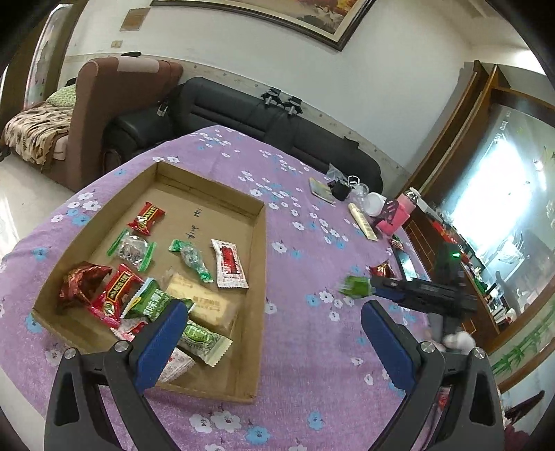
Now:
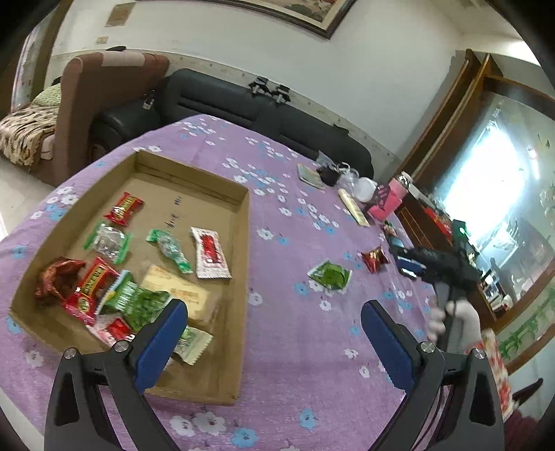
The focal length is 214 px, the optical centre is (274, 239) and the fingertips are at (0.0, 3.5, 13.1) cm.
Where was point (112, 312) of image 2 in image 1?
[138, 316]
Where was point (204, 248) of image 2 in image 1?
[223, 259]
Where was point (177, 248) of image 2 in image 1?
[199, 259]
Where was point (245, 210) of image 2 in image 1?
[261, 223]
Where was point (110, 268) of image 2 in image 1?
[135, 275]
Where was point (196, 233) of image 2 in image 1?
[216, 245]
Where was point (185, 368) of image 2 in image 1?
[205, 370]
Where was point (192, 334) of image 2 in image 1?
[214, 338]
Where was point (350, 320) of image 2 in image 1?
[357, 330]
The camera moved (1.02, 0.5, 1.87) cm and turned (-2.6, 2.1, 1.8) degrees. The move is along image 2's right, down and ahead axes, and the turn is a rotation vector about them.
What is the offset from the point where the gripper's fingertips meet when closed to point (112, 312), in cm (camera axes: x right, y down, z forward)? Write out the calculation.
Match in image 1: (138, 316)
Lens distortion: too large to triangulate
Estimated depth ~ 13.3 cm
Right of the camera ~ -13.5 cm
Down from the camera ~ 6.1 cm
Offset = (right, down, depth) - fingertips = (-13.5, 6.1, 13.3) - (0.0, 3.5, 13.1) = (-13.5, 2.6, 0.2) cm
Between the fingers? no
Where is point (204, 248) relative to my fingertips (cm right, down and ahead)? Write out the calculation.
Match in image 1: (223, 259)
Lens distortion: too large to triangulate
Estimated depth ~ 23.6 cm
Right of the camera ~ -8.0 cm
Down from the camera ~ 1.1 cm
Offset = (right, down, depth) - fingertips = (-8.0, 1.1, 23.6) - (0.0, 3.5, 13.1) = (-8.0, -2.4, 10.5) cm
Between the fingers? no
